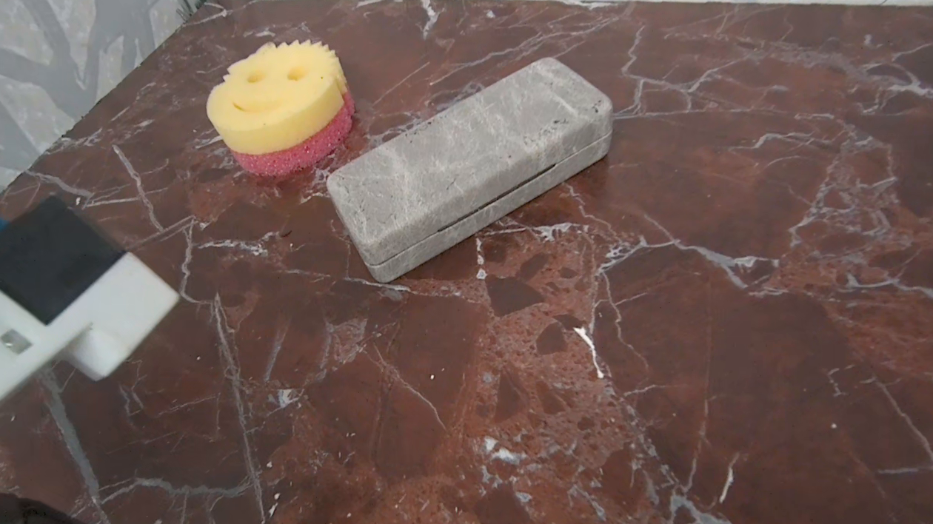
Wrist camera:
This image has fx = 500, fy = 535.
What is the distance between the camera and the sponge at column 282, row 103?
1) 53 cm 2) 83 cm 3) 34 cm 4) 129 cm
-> 3)
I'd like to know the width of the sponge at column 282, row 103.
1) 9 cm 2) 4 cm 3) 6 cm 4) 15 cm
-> 1)
